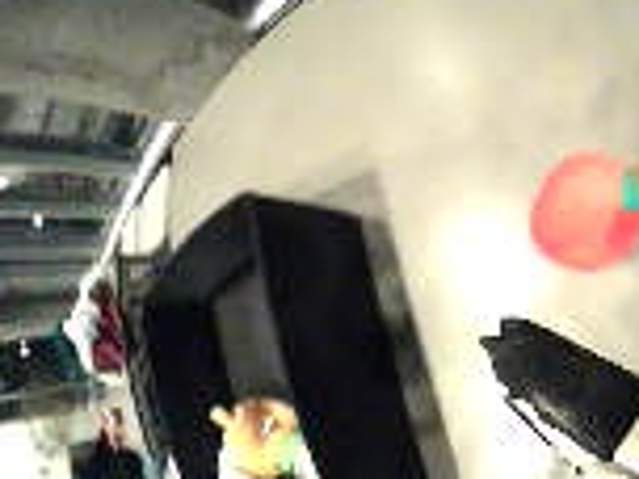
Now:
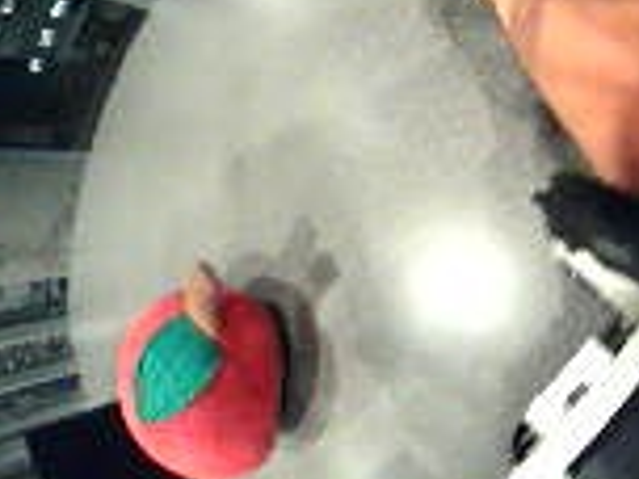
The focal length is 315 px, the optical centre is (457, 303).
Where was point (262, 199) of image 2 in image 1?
[628, 136]
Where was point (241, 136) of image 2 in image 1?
[614, 93]
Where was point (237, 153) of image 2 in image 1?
[609, 100]
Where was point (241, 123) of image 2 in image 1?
[615, 86]
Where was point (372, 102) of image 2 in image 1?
out of view
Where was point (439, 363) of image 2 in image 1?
out of view
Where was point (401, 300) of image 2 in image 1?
out of view
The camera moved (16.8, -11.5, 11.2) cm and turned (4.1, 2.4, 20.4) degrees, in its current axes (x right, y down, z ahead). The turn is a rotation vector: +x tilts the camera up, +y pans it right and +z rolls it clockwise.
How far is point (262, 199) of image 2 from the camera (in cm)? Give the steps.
Same point in image 1: (628, 136)
Lens distortion: too large to triangulate
Estimated depth: about 12.8 cm
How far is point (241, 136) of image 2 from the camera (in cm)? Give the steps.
Same point in image 1: (614, 93)
Lens distortion: too large to triangulate
Estimated depth: about 13.0 cm
